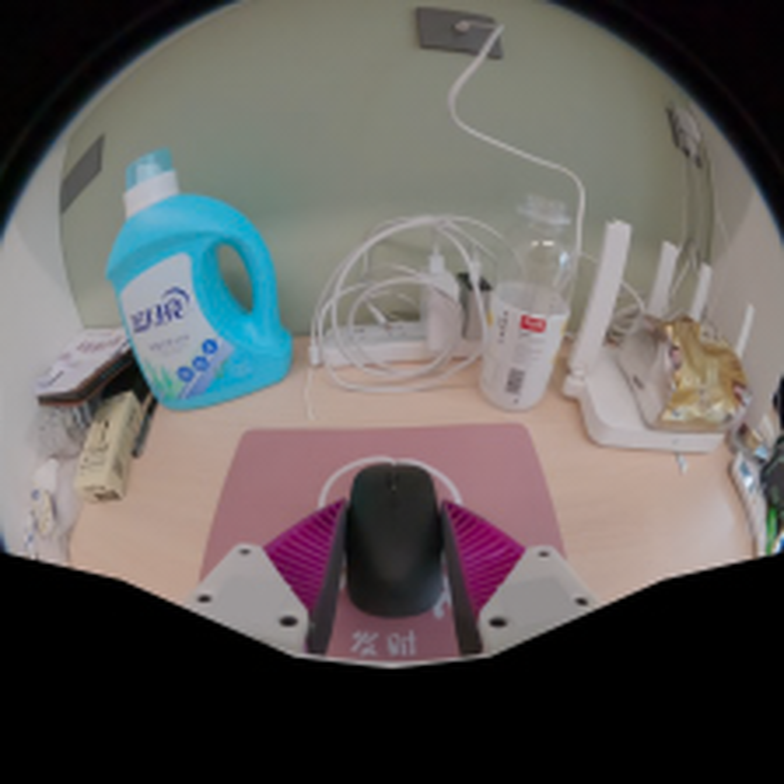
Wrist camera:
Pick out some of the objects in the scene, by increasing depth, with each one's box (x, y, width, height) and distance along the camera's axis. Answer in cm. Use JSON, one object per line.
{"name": "clear plastic bottle", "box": [480, 196, 98, 214], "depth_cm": 20.0}
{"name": "pink mouse pad", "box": [203, 424, 361, 238], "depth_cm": 22.7}
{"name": "white wifi router", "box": [564, 220, 188, 232], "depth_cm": 23.0}
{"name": "coiled white cable", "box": [312, 217, 174, 175], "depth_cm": 23.1}
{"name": "blue detergent bottle", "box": [105, 150, 189, 260], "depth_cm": 24.3}
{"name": "small white bottle", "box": [420, 252, 42, 102], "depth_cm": 28.1}
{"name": "white power strip", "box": [322, 322, 154, 46], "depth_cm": 31.3}

